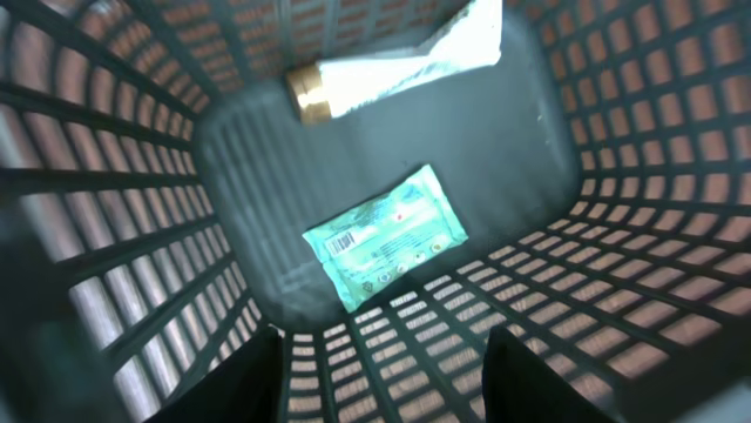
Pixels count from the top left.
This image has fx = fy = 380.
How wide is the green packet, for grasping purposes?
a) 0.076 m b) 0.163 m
a) 0.076 m
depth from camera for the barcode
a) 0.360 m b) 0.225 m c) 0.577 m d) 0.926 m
a) 0.360 m
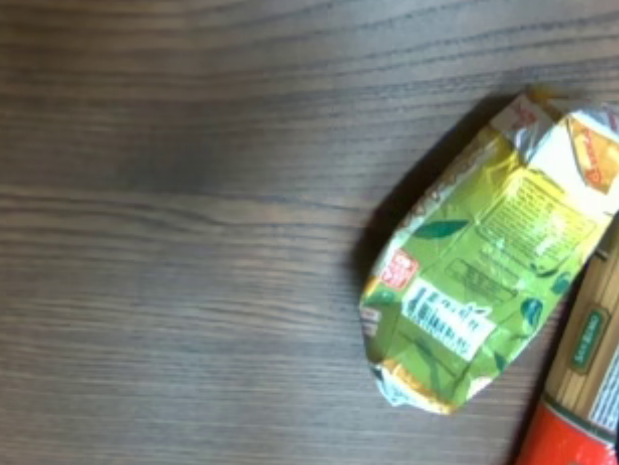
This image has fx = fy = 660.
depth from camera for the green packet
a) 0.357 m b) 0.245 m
b) 0.245 m
